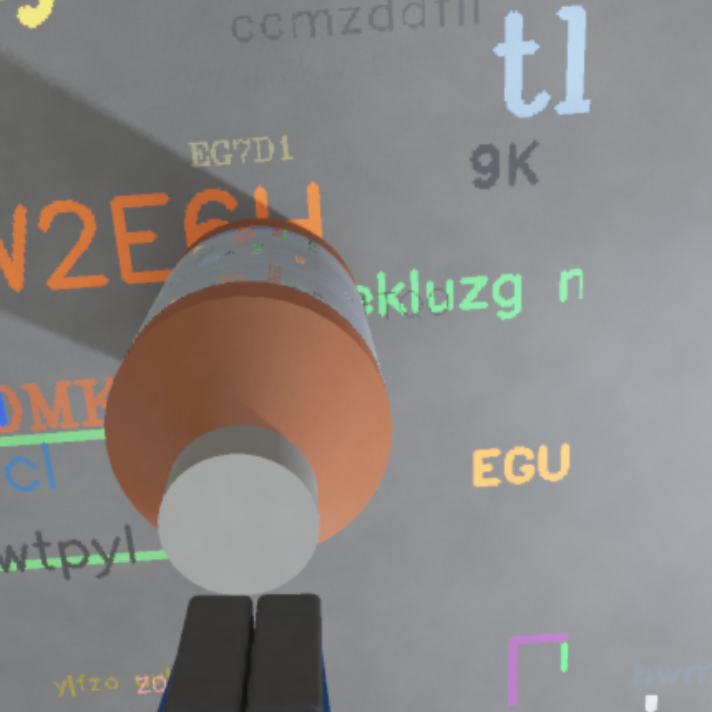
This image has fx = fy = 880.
Q1. What is the current distance between the fingertips and the bottle at (x=251, y=407)? Give it in cm. Number only.
A1. 6

Q2. What's the tool-frame vertical offset between the gripper's line and point (x=263, y=492)? Give it in cm.
A2. 1 up

Q3. How far away is point (x=12, y=563) from the hand's fingertips? Give it in cm. Number only.
A3. 21

Q4. Please estimate how far point (x=263, y=492) lies ahead of the gripper tips along its pointing axis. Give it in cm. Number only.
A4. 3

